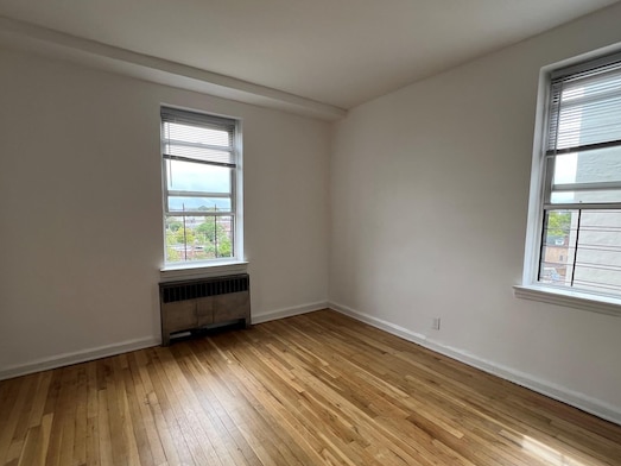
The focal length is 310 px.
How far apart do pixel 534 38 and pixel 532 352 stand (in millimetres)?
2382

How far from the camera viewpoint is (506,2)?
2.06 metres

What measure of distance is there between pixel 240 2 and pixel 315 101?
1830mm

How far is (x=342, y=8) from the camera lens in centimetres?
210

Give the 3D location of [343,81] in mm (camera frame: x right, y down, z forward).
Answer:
(327, -1524, 3230)

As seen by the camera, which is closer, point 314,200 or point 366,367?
point 366,367

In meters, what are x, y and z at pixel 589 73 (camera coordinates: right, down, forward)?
(1.95, -1.11, 2.29)

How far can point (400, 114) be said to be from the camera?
3396 mm

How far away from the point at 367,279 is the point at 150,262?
97.3 inches

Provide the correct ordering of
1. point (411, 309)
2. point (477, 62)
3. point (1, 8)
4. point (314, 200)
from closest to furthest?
1. point (1, 8)
2. point (477, 62)
3. point (411, 309)
4. point (314, 200)

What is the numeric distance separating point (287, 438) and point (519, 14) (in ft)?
10.3

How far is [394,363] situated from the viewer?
9.28 feet

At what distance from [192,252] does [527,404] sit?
10.8 ft

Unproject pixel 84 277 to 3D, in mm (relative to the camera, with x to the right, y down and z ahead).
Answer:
(-2059, 410, 2750)

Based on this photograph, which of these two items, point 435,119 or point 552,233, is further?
point 435,119

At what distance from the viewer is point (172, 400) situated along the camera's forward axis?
2.21m

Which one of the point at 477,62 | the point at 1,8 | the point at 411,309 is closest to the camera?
the point at 1,8

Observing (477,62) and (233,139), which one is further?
(233,139)

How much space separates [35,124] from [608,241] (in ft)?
14.6

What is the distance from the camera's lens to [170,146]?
325 cm

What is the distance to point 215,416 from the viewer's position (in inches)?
80.2

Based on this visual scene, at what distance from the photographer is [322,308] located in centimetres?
441

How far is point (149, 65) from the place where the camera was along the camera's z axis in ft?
8.84
